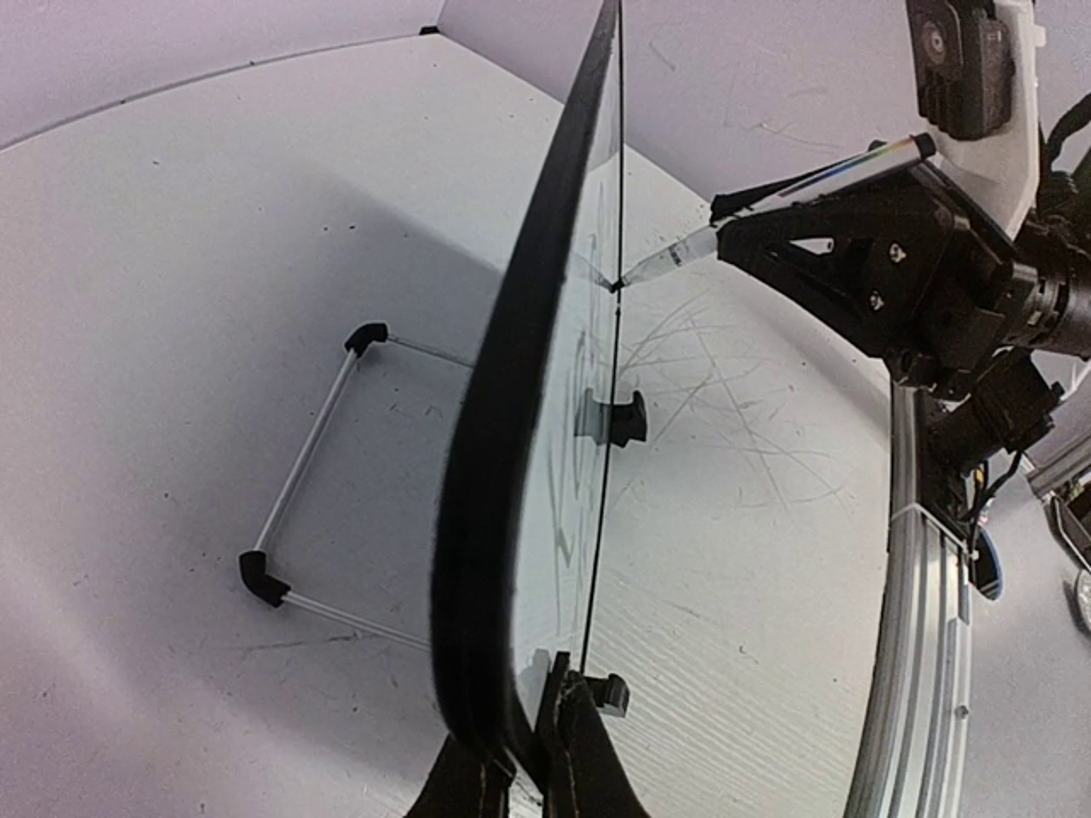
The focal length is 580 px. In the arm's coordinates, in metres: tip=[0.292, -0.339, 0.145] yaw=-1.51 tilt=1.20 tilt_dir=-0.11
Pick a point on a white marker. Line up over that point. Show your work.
White marker: pixel (904, 154)
Spot straight below the gripper: (390, 755)
Error right in the picture ≈ 0.106 m
Error up in the picture ≈ 0.148 m
Picture right, in the arm's axes = (cos(yaw), sin(yaw)) = (cos(-1.51), sin(-1.51)) = (0.061, -0.998)
Picture up, in the arm's axes = (-sin(yaw), cos(yaw)) = (0.998, 0.061)
Move = error right * picture right + error up * picture up = 0.106 * (0.061, -0.998) + 0.148 * (0.998, 0.061) = (0.154, -0.097) m
New position = tip + move = (0.292, -0.339) + (0.154, -0.097) = (0.446, -0.436) m
Length of the move = sqrt(0.154^2 + (-0.097)^2) = 0.182 m
Lined up already (within 0.02 m)? 0.182 >= 0.02, so no
